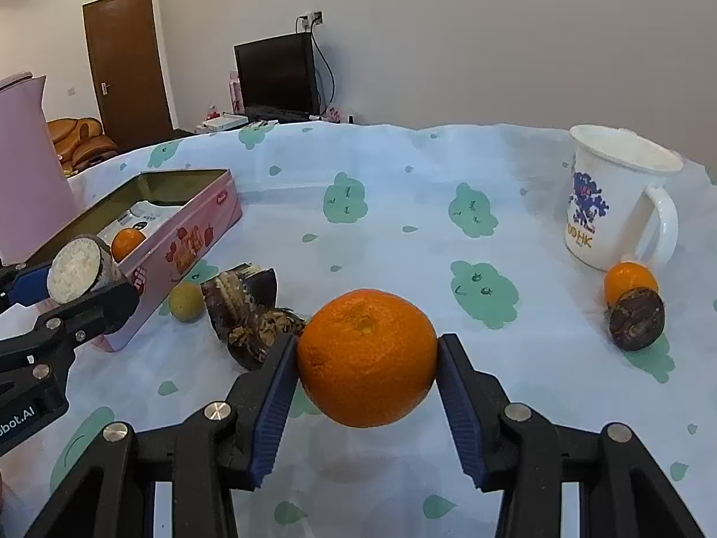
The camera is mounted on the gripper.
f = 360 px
Question: Compute the norm of the vector from the orange seen at 368,349 to the yellowish fruit seen at 187,302. Use a full sentence.
Answer: The estimated distance from the yellowish fruit seen at 187,302 to the orange seen at 368,349 is 16.8 cm.

Question: How about the orange seen at 368,349, does it exceed 3 cm across?
Answer: yep

Question: Which one is more in the foreground, the orange seen at 368,349 or the yellowish fruit seen at 187,302? Use a full sentence.
Answer: Of the two, the orange seen at 368,349 and the yellowish fruit seen at 187,302, the one nearest the camera is the orange.

Question: distance from camera to the mug? Use a full sentence.
Answer: The estimated depth of the mug from the camera is 20.7 cm.

